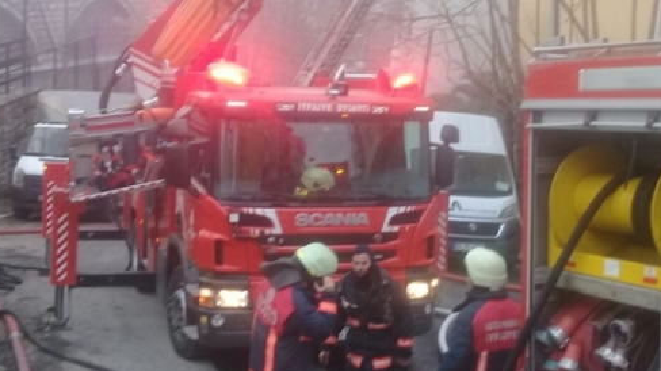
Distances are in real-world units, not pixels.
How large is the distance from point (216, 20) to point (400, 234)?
4384 millimetres

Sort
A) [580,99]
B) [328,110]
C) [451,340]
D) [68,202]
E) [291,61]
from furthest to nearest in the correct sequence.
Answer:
1. [291,61]
2. [68,202]
3. [328,110]
4. [451,340]
5. [580,99]

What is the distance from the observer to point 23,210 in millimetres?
19381

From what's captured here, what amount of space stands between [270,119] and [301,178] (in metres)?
0.50

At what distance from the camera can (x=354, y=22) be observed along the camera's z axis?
15452 mm

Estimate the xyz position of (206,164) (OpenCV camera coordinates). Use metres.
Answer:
(-0.94, -0.16, 8.64)

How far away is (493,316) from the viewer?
19.4ft

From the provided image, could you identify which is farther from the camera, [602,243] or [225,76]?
[225,76]

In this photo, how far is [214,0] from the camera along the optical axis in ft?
39.8

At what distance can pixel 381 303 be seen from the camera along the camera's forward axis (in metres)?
7.31

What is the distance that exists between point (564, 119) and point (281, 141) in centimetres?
388

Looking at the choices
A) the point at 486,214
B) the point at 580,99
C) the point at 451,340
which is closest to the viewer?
the point at 580,99

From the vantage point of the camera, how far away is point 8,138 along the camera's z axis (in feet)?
77.4

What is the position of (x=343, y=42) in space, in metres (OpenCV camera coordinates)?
(0.18, -1.96, 15.38)

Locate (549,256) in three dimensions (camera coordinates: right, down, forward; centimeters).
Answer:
(107, 35, 543)

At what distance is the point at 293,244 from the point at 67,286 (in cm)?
303

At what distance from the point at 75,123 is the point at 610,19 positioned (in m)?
6.67

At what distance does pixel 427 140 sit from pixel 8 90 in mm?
17595

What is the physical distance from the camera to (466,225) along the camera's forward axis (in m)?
13.3

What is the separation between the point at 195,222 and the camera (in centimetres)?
891

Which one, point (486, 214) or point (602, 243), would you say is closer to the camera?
point (602, 243)

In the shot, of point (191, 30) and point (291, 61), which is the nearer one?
point (191, 30)

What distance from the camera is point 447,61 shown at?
1912 cm
